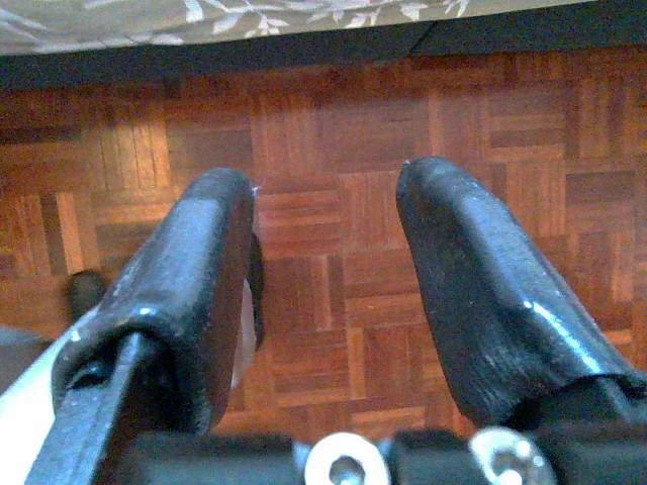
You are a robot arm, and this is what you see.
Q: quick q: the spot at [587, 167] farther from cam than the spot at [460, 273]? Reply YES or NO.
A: YES.
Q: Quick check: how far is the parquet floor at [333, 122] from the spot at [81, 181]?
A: That's roughly 41.3 cm.
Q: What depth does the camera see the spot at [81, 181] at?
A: Roughly 63.8 cm.
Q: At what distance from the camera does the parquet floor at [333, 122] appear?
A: Around 65.0 cm.
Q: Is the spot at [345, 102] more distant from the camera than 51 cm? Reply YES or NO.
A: YES.
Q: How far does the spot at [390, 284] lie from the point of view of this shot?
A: Looks like 70.2 cm.
